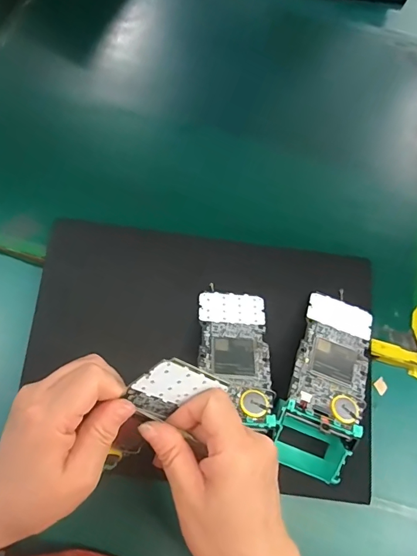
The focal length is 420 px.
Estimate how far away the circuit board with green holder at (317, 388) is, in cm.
39.8
